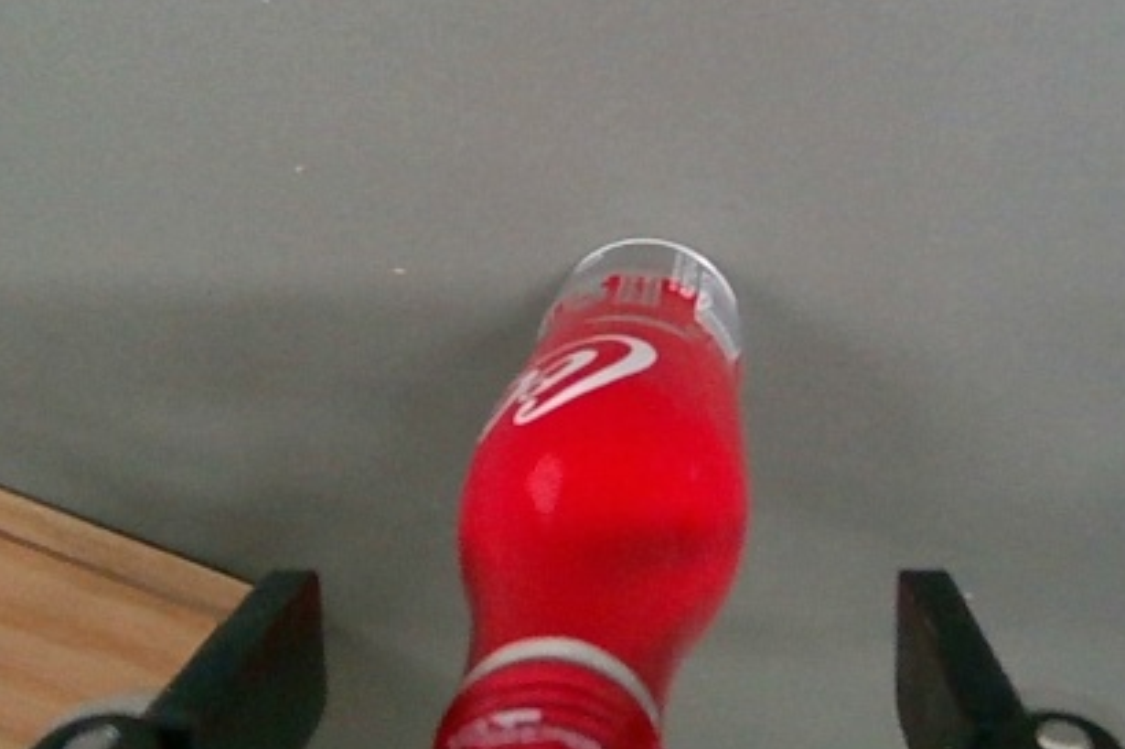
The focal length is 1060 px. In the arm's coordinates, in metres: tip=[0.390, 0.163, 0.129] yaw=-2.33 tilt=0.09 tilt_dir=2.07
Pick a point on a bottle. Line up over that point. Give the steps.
Bottle: pixel (610, 495)
Going straight down, the gripper lands at: (596, 597)
Gap right in the image ≈ 0.002 m
Gap up in the image ≈ 0.013 m
Image right, in the arm's axes = (cos(yaw), sin(yaw)) = (cos(-2.33), sin(-2.33)) = (-0.688, -0.725)
Image up, in the arm's axes = (-sin(yaw), cos(yaw)) = (0.725, -0.688)
Move = gap right × image right + gap up × image up = 0.002 × (-0.688, -0.725) + 0.013 × (0.725, -0.688) = (0.008, -0.010) m
Target = tip + move = (0.390, 0.163) + (0.008, -0.010) = (0.398, 0.153) m
Distance to move = √(0.008² + (-0.010)²) = 0.013 m
Already lined up (within 0.02 m)? 0.013 < 0.02, so yes
